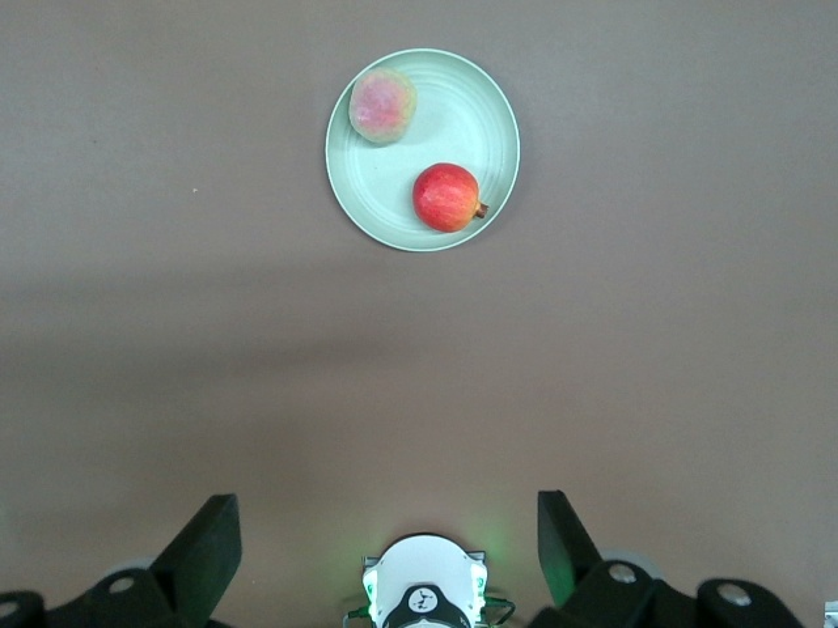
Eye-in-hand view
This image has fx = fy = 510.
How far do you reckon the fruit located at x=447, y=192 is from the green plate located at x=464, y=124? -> Around 102 mm
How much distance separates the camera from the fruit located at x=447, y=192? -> Around 547 mm
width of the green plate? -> Around 222 mm
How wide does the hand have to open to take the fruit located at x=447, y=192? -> Around 75 mm
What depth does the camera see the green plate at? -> Around 589 mm
